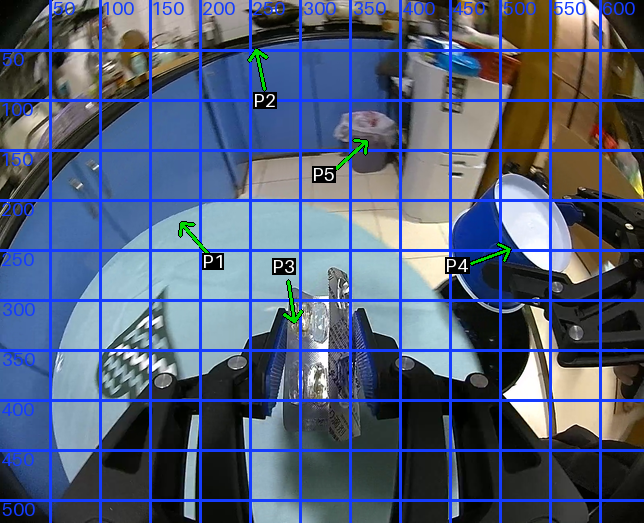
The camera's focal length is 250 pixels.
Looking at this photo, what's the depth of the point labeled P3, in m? 0.116 meters.
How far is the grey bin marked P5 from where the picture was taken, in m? 1.169 meters.
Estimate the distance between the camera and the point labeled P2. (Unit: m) 0.912 meters.
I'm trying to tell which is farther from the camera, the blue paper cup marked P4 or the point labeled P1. The point labeled P1.
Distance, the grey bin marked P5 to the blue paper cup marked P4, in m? 1.230 meters.
